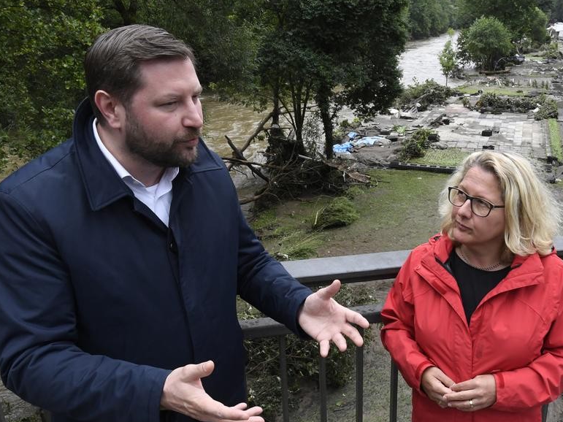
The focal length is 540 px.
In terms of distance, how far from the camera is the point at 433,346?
1783mm

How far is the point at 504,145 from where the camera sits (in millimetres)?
18279

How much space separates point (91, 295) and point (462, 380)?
1.19 meters

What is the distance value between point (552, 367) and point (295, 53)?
13.1 meters

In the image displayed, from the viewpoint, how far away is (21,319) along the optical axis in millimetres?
1279

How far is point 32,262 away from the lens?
1.31 m

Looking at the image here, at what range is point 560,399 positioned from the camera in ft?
18.2

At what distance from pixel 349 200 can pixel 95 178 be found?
41.1 feet

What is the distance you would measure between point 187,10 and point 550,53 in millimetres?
51601

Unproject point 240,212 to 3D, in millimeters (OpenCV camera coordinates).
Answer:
(-128, 6, 1720)

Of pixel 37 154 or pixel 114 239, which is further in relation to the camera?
pixel 37 154

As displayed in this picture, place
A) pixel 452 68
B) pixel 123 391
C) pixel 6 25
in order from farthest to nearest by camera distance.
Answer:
pixel 452 68 → pixel 6 25 → pixel 123 391

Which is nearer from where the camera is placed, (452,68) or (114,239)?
(114,239)

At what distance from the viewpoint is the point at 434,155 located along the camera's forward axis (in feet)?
57.8

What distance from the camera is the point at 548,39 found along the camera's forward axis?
217 feet

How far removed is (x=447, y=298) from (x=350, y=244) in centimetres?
975

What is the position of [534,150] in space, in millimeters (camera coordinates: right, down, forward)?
(8549, -2062, 17558)

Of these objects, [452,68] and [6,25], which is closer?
[6,25]

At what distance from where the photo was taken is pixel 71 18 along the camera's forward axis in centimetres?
683

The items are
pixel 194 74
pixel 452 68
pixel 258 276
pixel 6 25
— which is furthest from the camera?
pixel 452 68

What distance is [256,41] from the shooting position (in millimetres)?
14132

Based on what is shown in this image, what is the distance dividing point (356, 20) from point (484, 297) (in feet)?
44.1

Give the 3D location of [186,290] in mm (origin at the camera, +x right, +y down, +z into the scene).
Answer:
(-254, 214, 1469)
